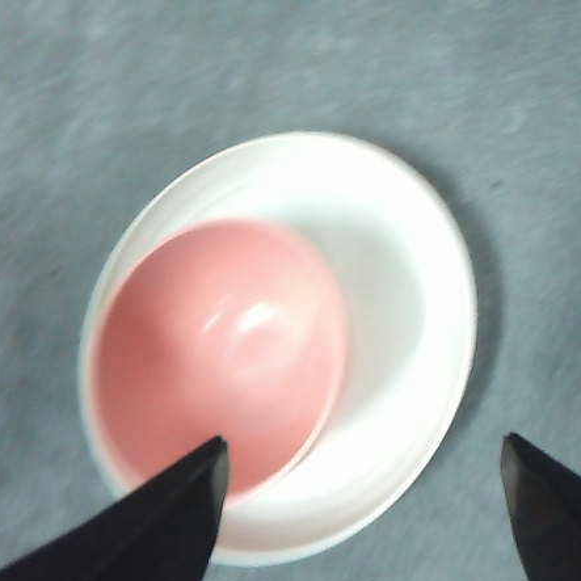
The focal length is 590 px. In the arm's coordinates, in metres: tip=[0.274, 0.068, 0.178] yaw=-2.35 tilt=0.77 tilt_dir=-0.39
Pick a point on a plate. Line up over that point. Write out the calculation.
Plate: pixel (411, 290)
Where the gripper would land: (483, 486)
Error right in the picture ~ -0.027 m
Error up in the picture ~ 0.090 m
Picture right, in the arm's axes = (cos(yaw), sin(yaw)) = (cos(-2.35), sin(-2.35)) = (-0.703, -0.711)
Picture up, in the arm's axes = (-sin(yaw), cos(yaw)) = (0.711, -0.703)
Move = error right * picture right + error up * picture up = -0.027 * (-0.703, -0.711) + 0.090 * (0.711, -0.703) = (0.083, -0.044) m
New position = tip + move = (0.274, 0.068) + (0.083, -0.044) = (0.357, 0.024) m
Distance to move = sqrt(0.083**2 + (-0.044)**2) = 0.094 m
Lined up before moving (within 0.02 m)? 0.094 >= 0.02, so no
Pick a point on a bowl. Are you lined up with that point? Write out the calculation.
Bowl: pixel (215, 356)
Where the gripper would land: (483, 486)
Error right in the picture ~ -0.133 m
Error up in the picture ~ 0.065 m
Picture right, in the arm's axes = (cos(yaw), sin(yaw)) = (cos(-2.35), sin(-2.35)) = (-0.703, -0.711)
Picture up, in the arm's axes = (-sin(yaw), cos(yaw)) = (0.711, -0.703)
Move = error right * picture right + error up * picture up = -0.133 * (-0.703, -0.711) + 0.065 * (0.711, -0.703) = (0.140, 0.049) m
New position = tip + move = (0.274, 0.068) + (0.140, 0.049) = (0.414, 0.117) m
Distance to move = sqrt(0.140**2 + 0.049**2) = 0.148 m
Lined up (within 0.02 m)? 0.148 >= 0.02, so no
